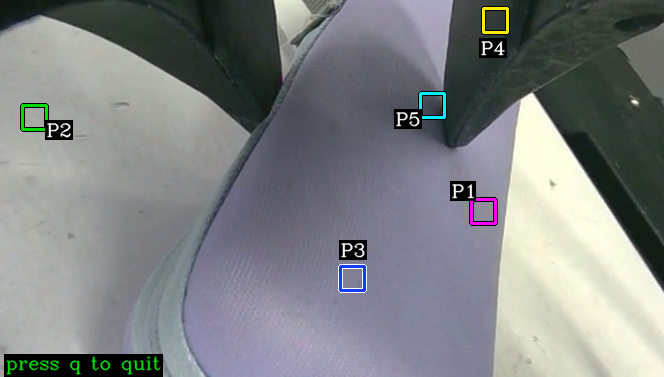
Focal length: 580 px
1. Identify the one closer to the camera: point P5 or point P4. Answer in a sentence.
Comparing point P5 and point P4, the smaller distance from the camera belongs to point P4.
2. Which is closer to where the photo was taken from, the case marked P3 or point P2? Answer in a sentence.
Between the case marked P3 and point P2, the lens is nearest to the case marked P3.
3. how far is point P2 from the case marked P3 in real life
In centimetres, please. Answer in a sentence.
A string stretched from the case marked P3 to point P2 would measure 9cm.
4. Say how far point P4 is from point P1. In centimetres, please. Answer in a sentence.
distance from point P4 to point P1 is roughly 6cm
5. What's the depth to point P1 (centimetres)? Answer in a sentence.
Along the camera's viewing axis, point P1 is 14cm out.
